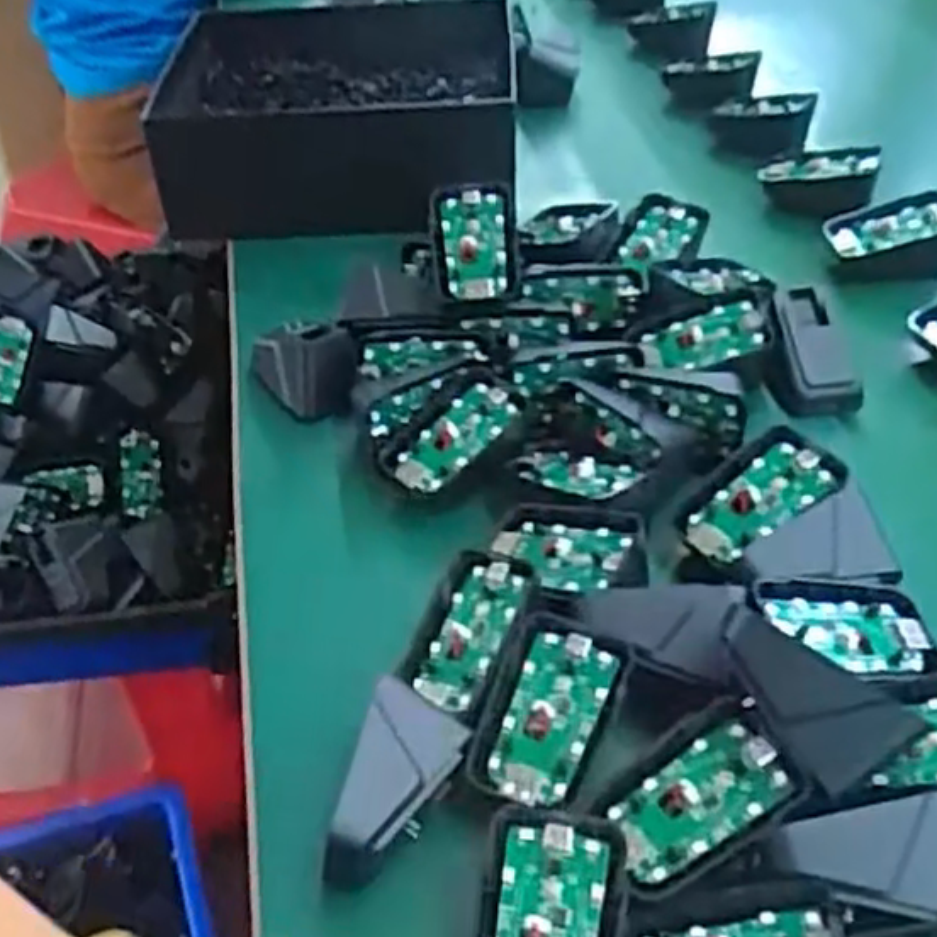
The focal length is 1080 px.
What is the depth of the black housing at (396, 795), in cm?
37.7
